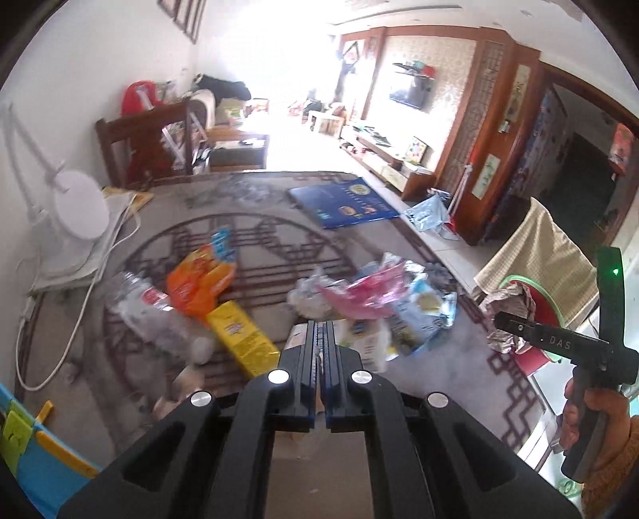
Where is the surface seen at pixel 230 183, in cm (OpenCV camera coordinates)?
(-23.8, -22.9, 59.9)

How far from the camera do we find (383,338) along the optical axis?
23.3cm

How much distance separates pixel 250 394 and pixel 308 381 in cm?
2.1

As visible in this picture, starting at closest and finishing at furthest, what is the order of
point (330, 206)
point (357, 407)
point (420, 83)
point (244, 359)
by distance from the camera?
point (357, 407) → point (244, 359) → point (330, 206) → point (420, 83)

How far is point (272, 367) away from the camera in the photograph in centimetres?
22.3

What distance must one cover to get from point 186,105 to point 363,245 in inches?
34.75

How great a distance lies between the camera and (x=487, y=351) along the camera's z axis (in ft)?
1.141

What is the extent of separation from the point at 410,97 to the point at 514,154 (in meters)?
1.600

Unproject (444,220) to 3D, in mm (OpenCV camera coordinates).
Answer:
(1216, -475, 2149)

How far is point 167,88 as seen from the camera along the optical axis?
887 millimetres

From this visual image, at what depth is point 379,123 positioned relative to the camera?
323.5 centimetres

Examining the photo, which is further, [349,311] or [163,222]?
[163,222]

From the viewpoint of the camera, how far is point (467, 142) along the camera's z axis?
1.927 metres

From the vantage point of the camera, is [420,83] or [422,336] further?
[420,83]

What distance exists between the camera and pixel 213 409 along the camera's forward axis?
0.199 feet

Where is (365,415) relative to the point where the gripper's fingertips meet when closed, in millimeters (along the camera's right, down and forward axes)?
(14, 10, -65)

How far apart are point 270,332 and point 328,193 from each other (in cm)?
42.6

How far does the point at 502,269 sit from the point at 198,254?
2.926 feet

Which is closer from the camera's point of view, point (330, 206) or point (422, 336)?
point (422, 336)

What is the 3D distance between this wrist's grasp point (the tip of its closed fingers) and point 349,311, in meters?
0.101

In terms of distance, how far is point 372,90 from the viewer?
316.2cm

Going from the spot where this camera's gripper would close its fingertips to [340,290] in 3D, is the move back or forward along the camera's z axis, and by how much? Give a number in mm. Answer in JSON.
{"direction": "forward", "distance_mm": 115}

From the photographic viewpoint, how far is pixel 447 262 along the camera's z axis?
1.886 meters

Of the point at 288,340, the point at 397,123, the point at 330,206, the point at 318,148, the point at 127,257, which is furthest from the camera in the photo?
the point at 318,148

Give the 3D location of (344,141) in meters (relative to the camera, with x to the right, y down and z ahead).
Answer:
(0.391, -2.053, 3.547)

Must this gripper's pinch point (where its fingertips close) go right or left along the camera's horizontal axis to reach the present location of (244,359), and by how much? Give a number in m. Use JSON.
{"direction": "left", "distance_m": 0.074}

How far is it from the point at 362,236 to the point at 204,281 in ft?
1.116
